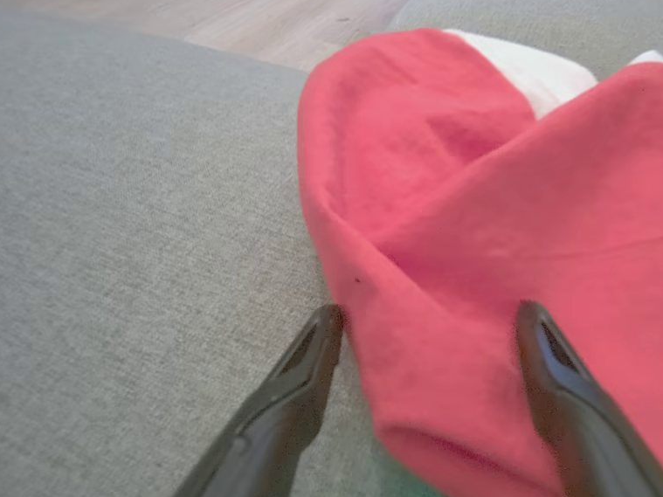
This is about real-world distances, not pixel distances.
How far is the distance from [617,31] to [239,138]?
32.2 centimetres

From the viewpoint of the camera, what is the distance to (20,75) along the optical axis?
0.254 meters

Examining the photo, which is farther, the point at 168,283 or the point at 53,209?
the point at 53,209

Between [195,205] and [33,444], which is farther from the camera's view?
[195,205]

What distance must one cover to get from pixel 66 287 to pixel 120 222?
29mm

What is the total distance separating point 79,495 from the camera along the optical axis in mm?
105

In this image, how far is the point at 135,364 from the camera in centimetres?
12.6

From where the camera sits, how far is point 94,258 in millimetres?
155

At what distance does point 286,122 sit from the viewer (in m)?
0.210

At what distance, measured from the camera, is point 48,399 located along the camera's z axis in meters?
0.123

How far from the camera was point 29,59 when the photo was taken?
10.61 inches

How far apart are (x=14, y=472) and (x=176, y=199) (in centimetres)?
9.5

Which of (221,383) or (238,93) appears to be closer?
(221,383)

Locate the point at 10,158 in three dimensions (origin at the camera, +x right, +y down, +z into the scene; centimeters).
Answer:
(-12.6, -3.5, 19.9)

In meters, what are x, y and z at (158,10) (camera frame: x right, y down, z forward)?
(-0.429, -0.605, 1.238)

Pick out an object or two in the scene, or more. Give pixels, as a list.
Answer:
- garment (605, 221)

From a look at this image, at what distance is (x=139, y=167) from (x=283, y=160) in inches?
2.16

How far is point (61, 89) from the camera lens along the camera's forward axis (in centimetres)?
24.1
